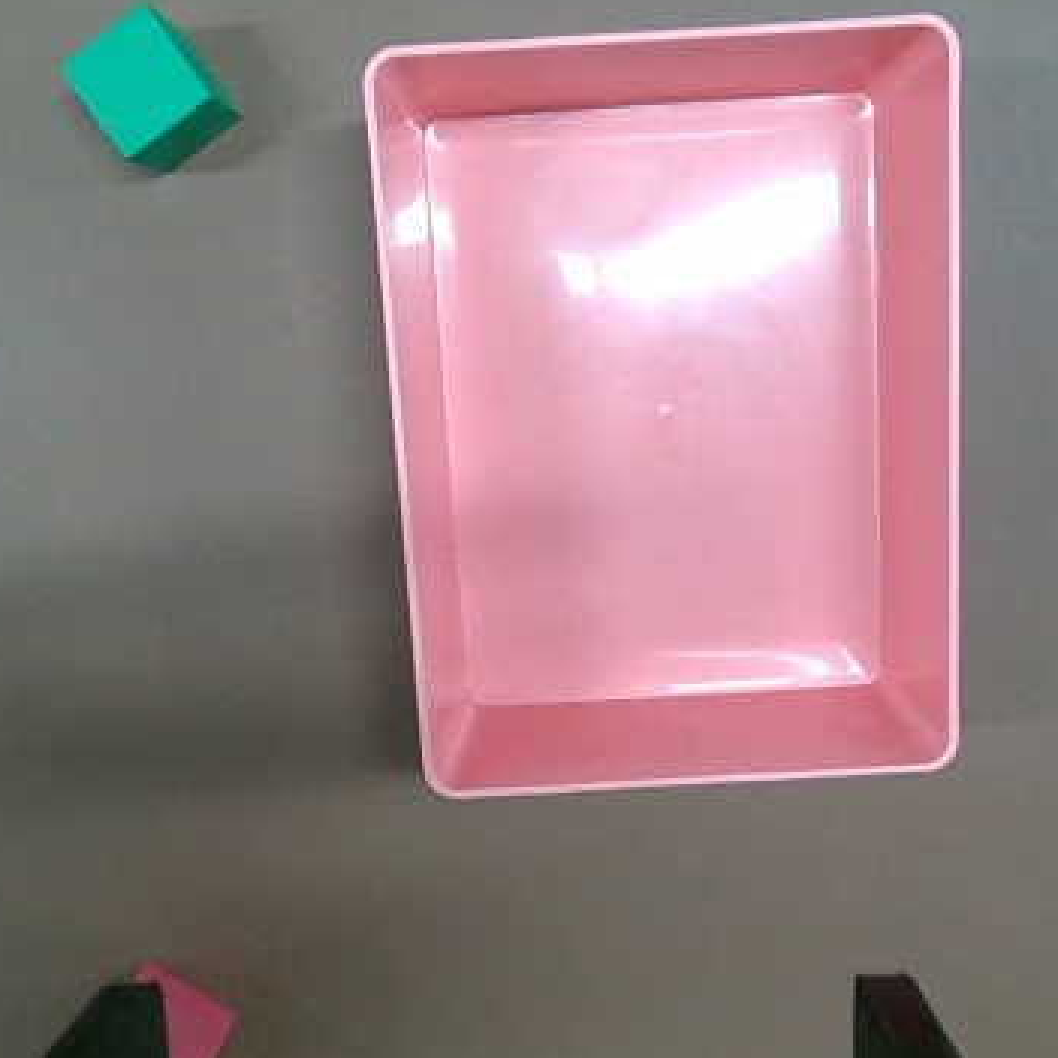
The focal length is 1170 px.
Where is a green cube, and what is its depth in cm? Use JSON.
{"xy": [155, 97], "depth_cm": 51.4}
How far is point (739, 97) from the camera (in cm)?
56.0
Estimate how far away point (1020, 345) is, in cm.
58.3
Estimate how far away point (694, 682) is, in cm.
62.1
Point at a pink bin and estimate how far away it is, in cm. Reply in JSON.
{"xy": [673, 245], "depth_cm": 57.5}
